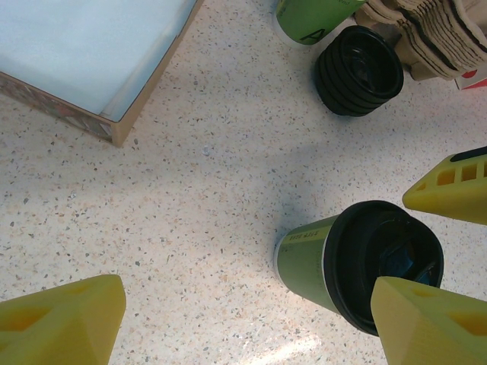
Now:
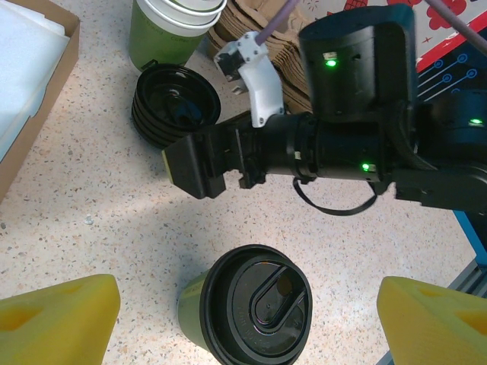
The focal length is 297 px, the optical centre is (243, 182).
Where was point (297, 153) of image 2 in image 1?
moved
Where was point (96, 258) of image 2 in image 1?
[208, 189]
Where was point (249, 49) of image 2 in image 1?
moved
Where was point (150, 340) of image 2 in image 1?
[247, 276]
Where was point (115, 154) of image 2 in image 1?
[234, 91]
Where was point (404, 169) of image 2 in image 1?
moved
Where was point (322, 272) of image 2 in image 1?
hidden
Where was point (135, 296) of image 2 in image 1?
[239, 232]
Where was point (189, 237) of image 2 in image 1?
[293, 187]
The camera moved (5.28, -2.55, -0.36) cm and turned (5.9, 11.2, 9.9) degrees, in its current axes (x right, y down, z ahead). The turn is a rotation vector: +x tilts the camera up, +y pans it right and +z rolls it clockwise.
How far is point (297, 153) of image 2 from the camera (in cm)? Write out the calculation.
In image 1: it moved, so can't triangulate
Estimated depth ≈ 23.9 cm
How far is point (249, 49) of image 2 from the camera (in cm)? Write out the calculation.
In image 1: it moved, so can't triangulate
Estimated depth ≈ 23.7 cm
